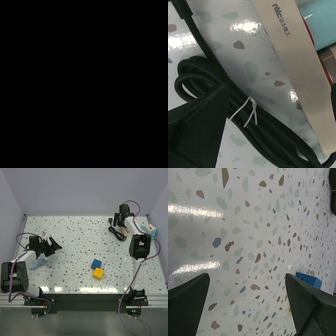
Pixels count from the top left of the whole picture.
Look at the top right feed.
| fingertips nearer the teal block seen at x=328, y=16 or the socket seen at x=288, y=41 | the socket |
